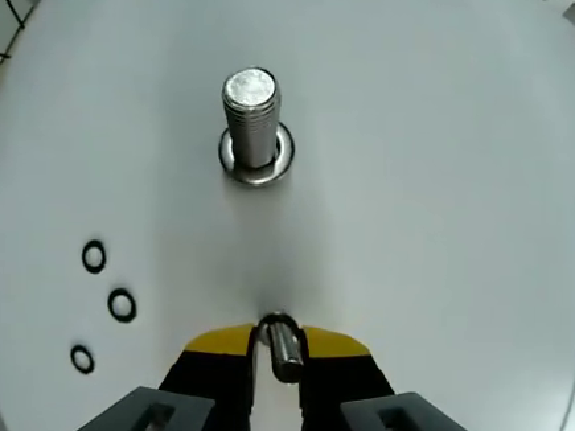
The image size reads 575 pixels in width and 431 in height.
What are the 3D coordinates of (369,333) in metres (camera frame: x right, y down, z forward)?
(0.044, 0.062, 0.134)

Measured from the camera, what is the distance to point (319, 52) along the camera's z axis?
0.165 metres

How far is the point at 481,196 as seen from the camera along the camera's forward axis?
15.6cm

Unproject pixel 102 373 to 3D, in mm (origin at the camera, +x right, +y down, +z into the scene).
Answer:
(-103, 93, 116)

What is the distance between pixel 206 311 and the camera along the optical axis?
13.0cm

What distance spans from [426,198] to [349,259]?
6.0 cm

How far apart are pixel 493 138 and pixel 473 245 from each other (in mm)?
89

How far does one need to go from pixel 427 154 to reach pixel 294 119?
0.280ft

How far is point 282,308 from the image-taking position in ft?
0.437

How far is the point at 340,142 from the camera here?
6.00 inches

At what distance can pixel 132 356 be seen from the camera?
121 millimetres

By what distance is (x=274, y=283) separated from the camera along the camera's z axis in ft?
0.444

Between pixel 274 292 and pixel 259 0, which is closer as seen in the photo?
pixel 274 292

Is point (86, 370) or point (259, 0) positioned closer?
point (86, 370)

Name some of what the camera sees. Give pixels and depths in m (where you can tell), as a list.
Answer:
- small washers (120, 304): 0.125 m
- small bolt (283, 349)
- large bolt (257, 122): 0.088 m

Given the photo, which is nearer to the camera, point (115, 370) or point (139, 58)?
point (115, 370)

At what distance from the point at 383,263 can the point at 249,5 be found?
0.667 ft

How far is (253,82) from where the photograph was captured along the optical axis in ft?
0.264
